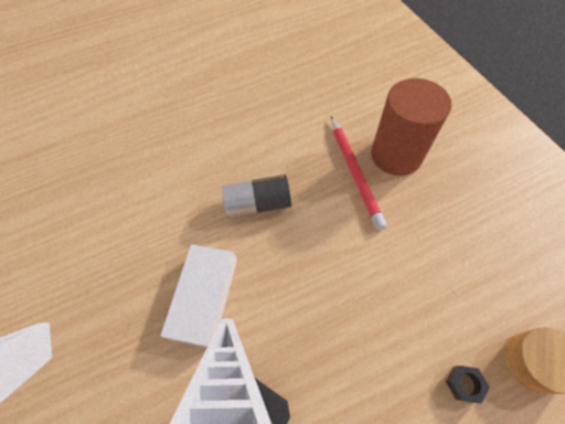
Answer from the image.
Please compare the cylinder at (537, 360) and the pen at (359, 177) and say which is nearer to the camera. cylinder
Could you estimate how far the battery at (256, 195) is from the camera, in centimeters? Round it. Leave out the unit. 26
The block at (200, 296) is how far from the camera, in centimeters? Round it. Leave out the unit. 23
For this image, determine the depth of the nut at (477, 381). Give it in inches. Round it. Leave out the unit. 8
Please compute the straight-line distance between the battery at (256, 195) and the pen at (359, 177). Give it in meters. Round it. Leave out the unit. 0.09
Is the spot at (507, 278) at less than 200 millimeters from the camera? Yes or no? no
